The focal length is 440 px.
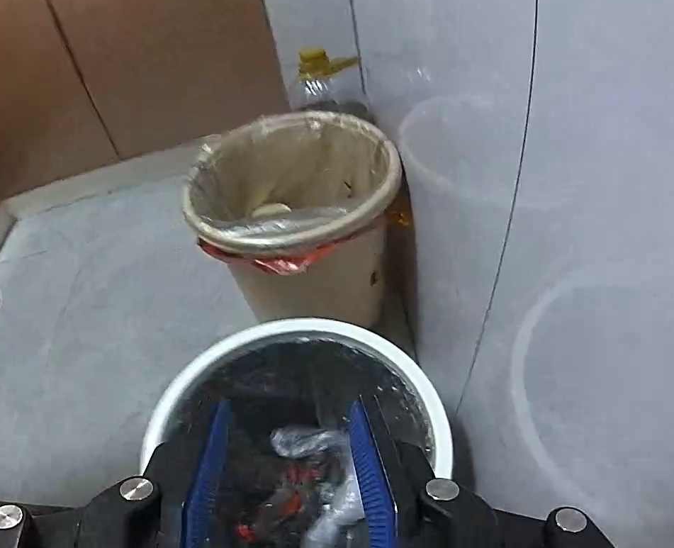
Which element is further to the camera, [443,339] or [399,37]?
[443,339]

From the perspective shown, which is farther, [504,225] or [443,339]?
[443,339]

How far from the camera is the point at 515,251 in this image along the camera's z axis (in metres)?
0.218

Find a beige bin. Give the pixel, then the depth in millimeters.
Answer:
(314, 286), 521 millimeters

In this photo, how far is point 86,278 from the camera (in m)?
0.841

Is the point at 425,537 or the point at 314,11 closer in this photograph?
the point at 425,537

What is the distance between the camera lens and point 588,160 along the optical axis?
132 mm

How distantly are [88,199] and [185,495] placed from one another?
3.955 ft

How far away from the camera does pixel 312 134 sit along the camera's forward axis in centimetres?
61.2

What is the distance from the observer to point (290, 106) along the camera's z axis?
94.2 centimetres

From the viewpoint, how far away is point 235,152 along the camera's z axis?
598 millimetres

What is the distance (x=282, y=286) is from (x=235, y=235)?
9.6cm

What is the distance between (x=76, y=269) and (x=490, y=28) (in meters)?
0.963

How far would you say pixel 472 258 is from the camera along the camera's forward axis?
0.301 meters

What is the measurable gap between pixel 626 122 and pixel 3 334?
1066 millimetres

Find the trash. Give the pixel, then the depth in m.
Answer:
(314, 441), 0.446 m

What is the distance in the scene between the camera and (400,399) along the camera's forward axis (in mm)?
365

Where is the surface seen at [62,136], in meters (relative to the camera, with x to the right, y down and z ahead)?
(-0.675, -0.357, 0.901)

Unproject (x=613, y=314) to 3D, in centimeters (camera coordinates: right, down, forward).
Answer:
(9.7, 1.3, 13.1)
